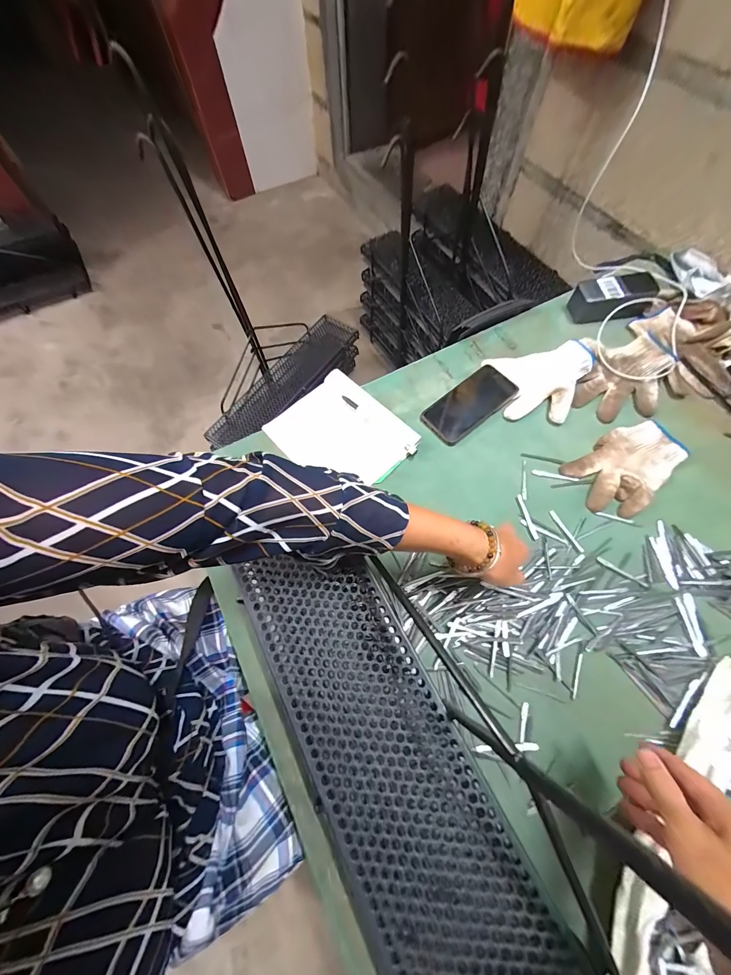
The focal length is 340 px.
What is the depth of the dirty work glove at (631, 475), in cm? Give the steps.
Edges: (587, 509), (676, 440)
True span parallel to the image plane ≈ 16.8 cm
Span in pixels = sqrt((676 - 587)^2 + (509 - 440)^2) = 113 px
Distance = focal length * true span / span in pixels = 340 * 16.8 / 113 = 50.5 cm
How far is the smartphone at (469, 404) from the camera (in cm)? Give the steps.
Edges: (433, 433), (505, 376)
True span parallel to the image plane ≈ 15.1 cm
Span in pixels = sqrt((505 - 433)^2 + (433 - 376)^2) = 92 px
Distance = focal length * true span / span in pixels = 340 * 15.1 / 92 = 55.8 cm
